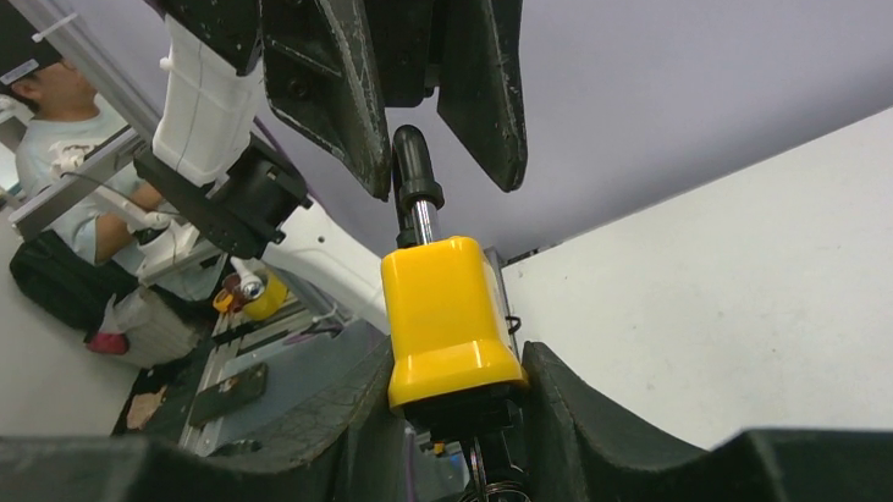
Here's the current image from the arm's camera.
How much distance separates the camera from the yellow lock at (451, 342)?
10.7 centimeters
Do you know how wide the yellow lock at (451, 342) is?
2.4 centimeters
